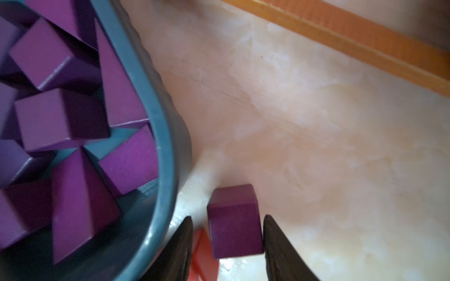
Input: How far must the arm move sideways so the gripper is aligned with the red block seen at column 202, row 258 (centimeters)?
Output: 1.5 left
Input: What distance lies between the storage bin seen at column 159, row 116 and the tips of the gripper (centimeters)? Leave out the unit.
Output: 7.5
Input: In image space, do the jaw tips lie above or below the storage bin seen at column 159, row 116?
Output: below
